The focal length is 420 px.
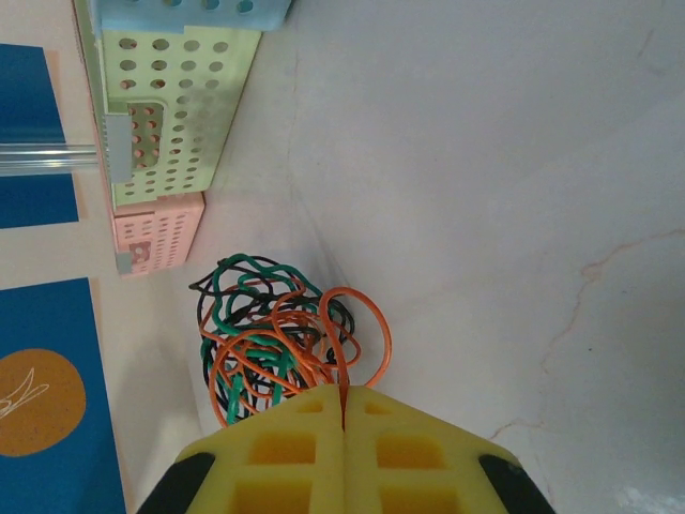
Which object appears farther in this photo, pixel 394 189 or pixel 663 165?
pixel 394 189

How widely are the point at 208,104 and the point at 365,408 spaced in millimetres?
244

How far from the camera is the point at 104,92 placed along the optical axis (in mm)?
218

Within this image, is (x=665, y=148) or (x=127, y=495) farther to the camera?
(x=127, y=495)

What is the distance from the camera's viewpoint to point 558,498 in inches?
4.31

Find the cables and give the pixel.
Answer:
(280, 337)

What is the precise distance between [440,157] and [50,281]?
0.81 meters

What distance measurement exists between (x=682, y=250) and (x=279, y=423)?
0.265 feet

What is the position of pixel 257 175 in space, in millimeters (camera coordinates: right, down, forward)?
(-54, -53, 273)

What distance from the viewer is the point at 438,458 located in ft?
0.22

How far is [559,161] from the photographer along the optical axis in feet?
0.32

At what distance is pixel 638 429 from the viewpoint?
8.9 cm

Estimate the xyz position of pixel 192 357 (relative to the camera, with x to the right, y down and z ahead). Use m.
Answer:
(-0.230, 0.155, 0.651)

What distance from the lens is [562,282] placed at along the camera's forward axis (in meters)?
0.10

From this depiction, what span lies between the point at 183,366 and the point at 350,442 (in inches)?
31.28

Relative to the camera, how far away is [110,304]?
760 millimetres

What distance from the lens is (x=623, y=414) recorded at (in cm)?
9.2

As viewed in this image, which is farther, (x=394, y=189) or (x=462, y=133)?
(x=394, y=189)
